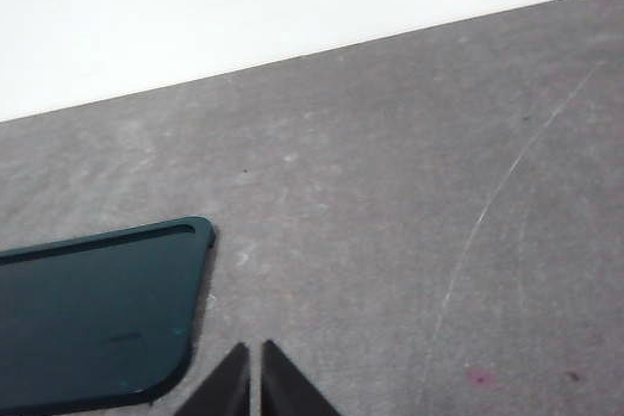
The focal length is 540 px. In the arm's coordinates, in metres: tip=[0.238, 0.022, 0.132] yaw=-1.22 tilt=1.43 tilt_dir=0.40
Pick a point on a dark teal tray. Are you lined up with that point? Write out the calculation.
Dark teal tray: at (78, 324)
Where the gripper would land if lowered straight down: below the picture
Error right in the picture ≈ -0.144 m
Error up in the picture ≈ 0.172 m
Picture right, in the arm's axes = (cos(yaw), sin(yaw)) = (cos(-1.22), sin(-1.22)) = (0.344, -0.939)
Picture up, in the arm's axes = (-sin(yaw), cos(yaw)) = (0.939, 0.344)
Move = error right * picture right + error up * picture up = -0.144 * (0.344, -0.939) + 0.172 * (0.939, 0.344) = (0.112, 0.194) m
Goal = tip + move = (0.238, 0.022) + (0.112, 0.194) = (0.350, 0.216) m
Distance to move = sqrt(0.112^2 + 0.194^2) = 0.224 m
Lined up (within 0.02 m)? 0.224 >= 0.02, so no
